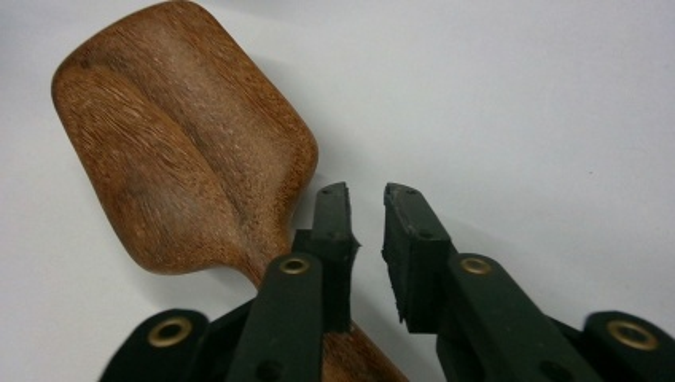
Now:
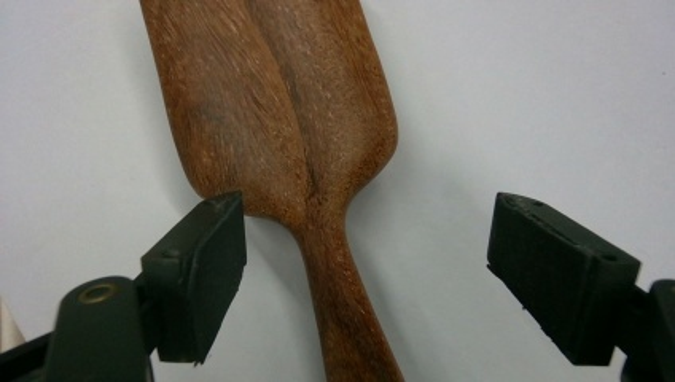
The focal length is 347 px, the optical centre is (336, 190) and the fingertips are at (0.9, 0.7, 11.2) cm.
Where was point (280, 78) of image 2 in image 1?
[184, 135]
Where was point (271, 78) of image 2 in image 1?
[176, 139]
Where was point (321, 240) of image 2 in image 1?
[265, 264]
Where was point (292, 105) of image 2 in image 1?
[199, 153]
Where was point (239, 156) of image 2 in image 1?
[166, 216]
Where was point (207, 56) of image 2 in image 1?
[120, 145]
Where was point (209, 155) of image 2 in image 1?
[141, 227]
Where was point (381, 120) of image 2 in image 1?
[289, 133]
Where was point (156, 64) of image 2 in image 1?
[86, 171]
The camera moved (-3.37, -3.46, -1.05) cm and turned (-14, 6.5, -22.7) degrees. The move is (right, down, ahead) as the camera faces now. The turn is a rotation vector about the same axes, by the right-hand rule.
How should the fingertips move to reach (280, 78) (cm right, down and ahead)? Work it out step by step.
Match in image 1: (184, 135)
Lens distortion: small
Without the rotation = (184, 135) rotated by (14, -6.5, 22.7) degrees = (175, -35)
Parallax in y = -35 - 78 = -113 px
Pixels from centre = -35 - 190 = -225 px
Depth = (focal length · move down - pixels from centre · move ahead) / parallax = (347 · (-3.46) - (-225) · (-1.05)) / (-113) = (-1200.62 - 236.25) / (-113) = -1436.87 / (-113) = 12.7 cm
Right of the camera = (x - centre x) · depth / focal length = (280 - 336) · 12.7 / 347 = -2.0 cm
Down from the camera = (y - centre y) · depth / focal length = (78 - 190) · 12.7 / 347 = -4.1 cm
From the fingertips = (right, down, depth) - fingertips = (-2.0, -4.1, 12.7) - (0.9, 0.7, 11.2) = (-2.9, -4.8, 1.5) cm
Between the fingers? no
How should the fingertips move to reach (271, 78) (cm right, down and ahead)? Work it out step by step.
Match in image 1: (176, 139)
Lens distortion: small
Without the rotation = (176, 139) rotated by (14, -6.5, 22.7) degrees = (164, -35)
Parallax in y = -35 - 78 = -113 px
Pixels from centre = -35 - 190 = -225 px
Depth = (focal length · move down - pixels from centre · move ahead) / parallax = (347 · (-3.46) - (-225) · (-1.05)) / (-113) = (-1200.62 - 236.25) / (-113) = -1436.87 / (-113) = 12.7 cm
Right of the camera = (x - centre x) · depth / focal length = (271 - 336) · 12.7 / 347 = -2.4 cm
Down from the camera = (y - centre y) · depth / focal length = (78 - 190) · 12.7 / 347 = -4.1 cm
From the fingertips = (right, down, depth) - fingertips = (-2.4, -4.1, 12.7) - (0.9, 0.7, 11.2) = (-3.3, -4.8, 1.5) cm
Between the fingers? no
